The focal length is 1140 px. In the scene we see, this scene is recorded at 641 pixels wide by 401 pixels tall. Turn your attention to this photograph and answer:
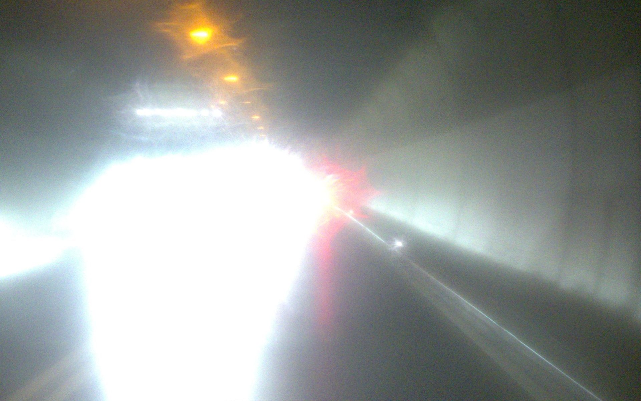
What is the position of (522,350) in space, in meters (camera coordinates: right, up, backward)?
(1.73, -1.29, -9.70)

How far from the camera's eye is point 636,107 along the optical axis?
11732mm

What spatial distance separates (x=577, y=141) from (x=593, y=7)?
8.84 ft

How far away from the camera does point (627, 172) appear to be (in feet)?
39.6

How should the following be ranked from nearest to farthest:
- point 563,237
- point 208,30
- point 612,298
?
1. point 612,298
2. point 563,237
3. point 208,30

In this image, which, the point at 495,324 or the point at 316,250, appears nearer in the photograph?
the point at 495,324

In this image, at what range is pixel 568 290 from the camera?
13.3m

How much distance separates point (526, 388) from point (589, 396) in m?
0.78

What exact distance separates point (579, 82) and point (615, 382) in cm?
725

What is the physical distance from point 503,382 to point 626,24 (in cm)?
454

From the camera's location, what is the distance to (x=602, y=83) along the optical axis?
1312cm

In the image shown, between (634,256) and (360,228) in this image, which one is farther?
(360,228)

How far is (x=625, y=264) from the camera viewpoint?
1181cm

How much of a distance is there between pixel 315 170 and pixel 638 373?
76.2 ft

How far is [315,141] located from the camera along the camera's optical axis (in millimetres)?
30781

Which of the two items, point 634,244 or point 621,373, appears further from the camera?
point 634,244

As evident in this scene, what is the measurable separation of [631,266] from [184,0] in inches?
456

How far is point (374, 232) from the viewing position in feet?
102

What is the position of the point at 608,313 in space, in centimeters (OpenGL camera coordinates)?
(284, -114, -1119)

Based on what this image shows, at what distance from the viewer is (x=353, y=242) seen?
3082cm

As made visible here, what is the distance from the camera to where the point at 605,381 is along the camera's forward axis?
7.85 meters

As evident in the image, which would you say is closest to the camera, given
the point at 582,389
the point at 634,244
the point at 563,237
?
the point at 582,389

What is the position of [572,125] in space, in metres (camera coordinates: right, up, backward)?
(3.28, 0.91, -14.81)
